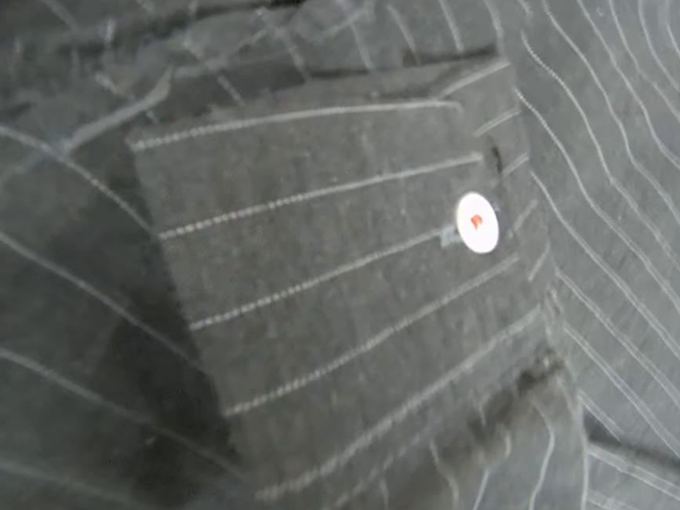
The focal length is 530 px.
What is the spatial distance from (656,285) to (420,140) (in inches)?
4.64

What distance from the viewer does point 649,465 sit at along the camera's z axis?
0.165 meters

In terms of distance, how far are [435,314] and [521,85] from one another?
7.4cm

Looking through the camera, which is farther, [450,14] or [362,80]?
[450,14]

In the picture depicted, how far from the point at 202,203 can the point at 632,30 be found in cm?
14.9

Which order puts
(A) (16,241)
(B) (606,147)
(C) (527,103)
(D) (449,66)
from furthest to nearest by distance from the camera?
1. (B) (606,147)
2. (C) (527,103)
3. (D) (449,66)
4. (A) (16,241)

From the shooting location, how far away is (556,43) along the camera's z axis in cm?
14.1

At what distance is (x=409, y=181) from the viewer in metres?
0.094

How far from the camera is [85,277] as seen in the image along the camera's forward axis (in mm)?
73

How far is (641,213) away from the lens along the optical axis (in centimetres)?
16.8

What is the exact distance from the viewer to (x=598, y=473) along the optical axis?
0.494 feet

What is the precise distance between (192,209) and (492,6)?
0.311 feet

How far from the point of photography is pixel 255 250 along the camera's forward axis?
7.4cm

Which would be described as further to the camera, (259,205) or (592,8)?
(592,8)

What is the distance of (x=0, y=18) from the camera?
0.072m

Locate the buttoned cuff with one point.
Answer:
(345, 287)

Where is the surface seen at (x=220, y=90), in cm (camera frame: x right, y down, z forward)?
(-1.8, -2.3, 8.0)

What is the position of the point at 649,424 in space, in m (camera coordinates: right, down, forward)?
(0.102, 0.052, 0.168)
